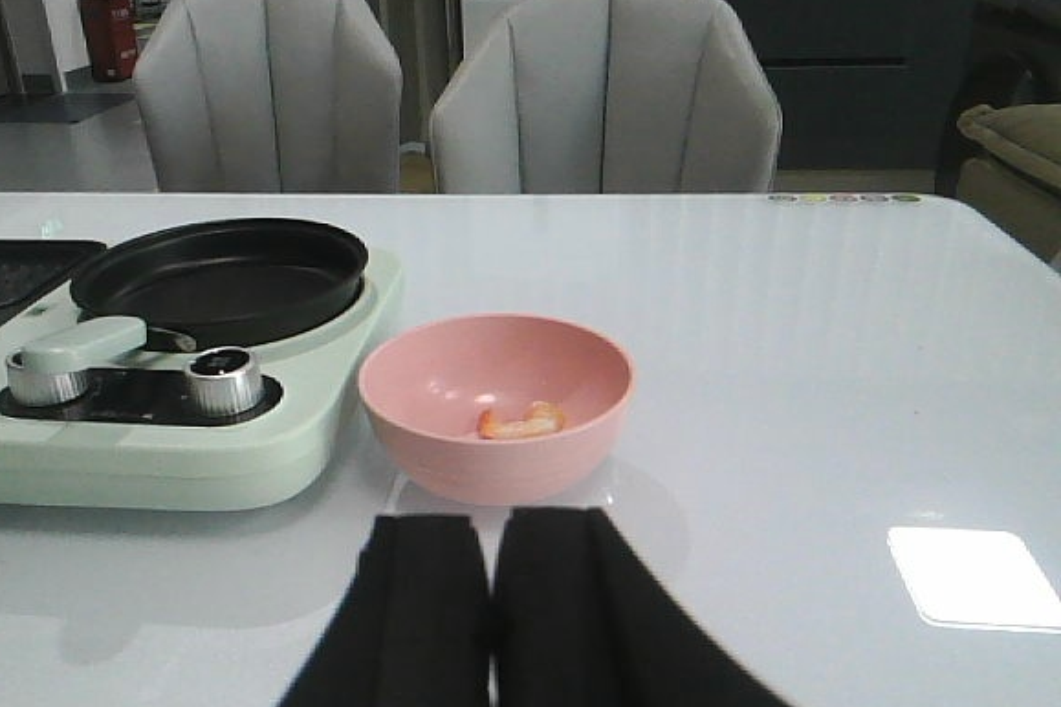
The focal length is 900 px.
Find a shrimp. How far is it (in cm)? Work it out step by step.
Pixel: (541, 418)
Opposite edges: (477, 428), (564, 414)
Apparent span = √((564 − 477)² + (428 − 414)²) = 88 px
Real span ≈ 4.4 cm
Distance = focal length × real span / apparent span = 900 × 4.4 / 88 = 45.0 cm
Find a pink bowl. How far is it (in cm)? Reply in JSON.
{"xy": [427, 381], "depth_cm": 47.1}
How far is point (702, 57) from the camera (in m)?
1.24
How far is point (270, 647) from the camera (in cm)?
35.4
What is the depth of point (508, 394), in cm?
48.3
